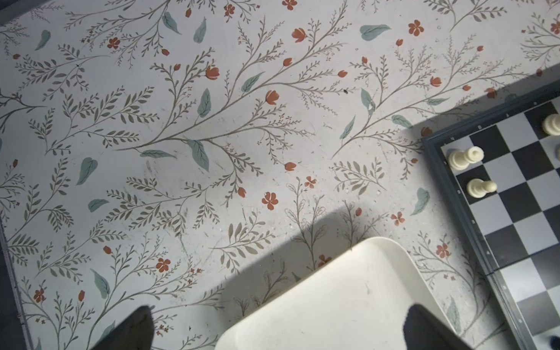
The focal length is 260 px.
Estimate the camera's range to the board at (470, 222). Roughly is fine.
About 232 mm from the camera.
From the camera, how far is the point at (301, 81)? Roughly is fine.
I'd estimate 282 mm.
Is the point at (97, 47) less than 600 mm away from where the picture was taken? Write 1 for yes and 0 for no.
1
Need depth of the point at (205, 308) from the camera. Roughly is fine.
Somewhere near 260 mm.
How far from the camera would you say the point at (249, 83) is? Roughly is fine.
I'd estimate 286 mm.
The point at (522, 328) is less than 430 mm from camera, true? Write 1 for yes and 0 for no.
1
